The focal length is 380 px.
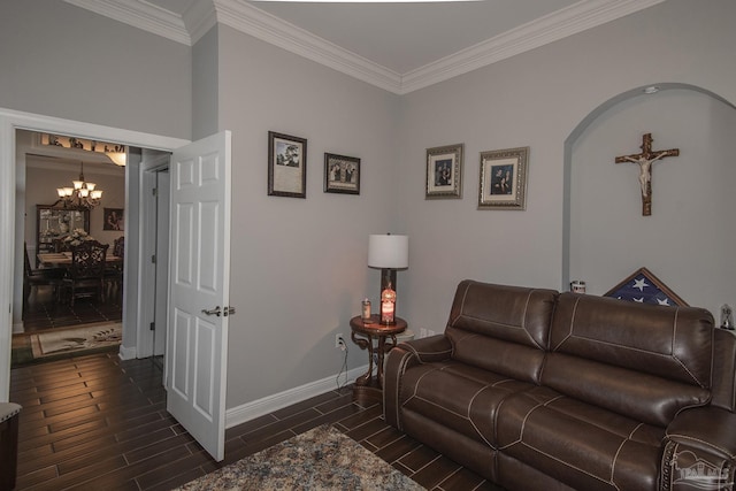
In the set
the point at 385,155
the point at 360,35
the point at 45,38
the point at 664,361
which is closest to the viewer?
the point at 664,361

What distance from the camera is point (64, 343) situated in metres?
4.54

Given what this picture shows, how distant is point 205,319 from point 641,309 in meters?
2.68

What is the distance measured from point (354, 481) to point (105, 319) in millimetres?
5926

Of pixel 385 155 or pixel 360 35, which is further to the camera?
pixel 385 155

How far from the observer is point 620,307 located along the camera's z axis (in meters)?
2.28

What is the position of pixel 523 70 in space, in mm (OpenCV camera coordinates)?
(1266, -1420, 3078)

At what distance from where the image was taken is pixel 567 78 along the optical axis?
9.33ft

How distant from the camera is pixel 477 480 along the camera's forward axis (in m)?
2.22

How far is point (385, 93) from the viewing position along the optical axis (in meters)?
3.92

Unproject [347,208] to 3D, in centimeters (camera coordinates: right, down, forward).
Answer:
(-19, -35, 362)

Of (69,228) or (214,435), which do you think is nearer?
(214,435)

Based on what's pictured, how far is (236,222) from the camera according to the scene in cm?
285

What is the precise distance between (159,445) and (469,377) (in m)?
2.10

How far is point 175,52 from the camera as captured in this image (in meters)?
2.95

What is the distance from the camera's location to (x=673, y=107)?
101 inches

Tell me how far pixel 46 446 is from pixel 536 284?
3618mm

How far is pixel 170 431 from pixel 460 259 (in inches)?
106

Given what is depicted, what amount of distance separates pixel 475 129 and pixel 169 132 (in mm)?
2550

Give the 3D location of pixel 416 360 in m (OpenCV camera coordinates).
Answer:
(0.35, 0.82, 2.71)

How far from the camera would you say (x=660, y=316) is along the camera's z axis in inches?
83.4

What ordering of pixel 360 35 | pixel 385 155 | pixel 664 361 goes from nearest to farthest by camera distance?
1. pixel 664 361
2. pixel 360 35
3. pixel 385 155

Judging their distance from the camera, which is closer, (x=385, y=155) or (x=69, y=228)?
(x=385, y=155)
